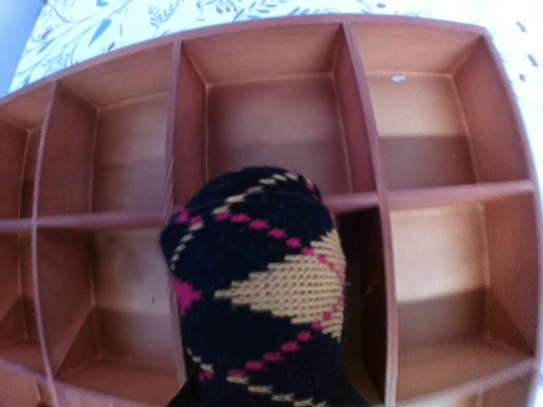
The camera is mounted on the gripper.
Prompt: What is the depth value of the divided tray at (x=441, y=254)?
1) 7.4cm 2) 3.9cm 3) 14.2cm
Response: 3

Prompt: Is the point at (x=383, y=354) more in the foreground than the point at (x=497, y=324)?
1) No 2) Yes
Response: 2

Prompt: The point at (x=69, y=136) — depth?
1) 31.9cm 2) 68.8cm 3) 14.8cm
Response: 3

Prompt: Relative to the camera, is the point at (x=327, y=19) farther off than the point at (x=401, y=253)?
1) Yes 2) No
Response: 2

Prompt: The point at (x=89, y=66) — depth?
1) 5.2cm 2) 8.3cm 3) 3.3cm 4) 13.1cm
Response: 4

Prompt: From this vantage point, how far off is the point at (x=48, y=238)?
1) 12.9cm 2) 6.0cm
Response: 1

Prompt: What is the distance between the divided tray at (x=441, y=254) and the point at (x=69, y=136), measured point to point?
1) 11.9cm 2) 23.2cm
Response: 2

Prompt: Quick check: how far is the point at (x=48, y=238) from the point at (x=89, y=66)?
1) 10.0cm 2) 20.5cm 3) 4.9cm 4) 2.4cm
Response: 1

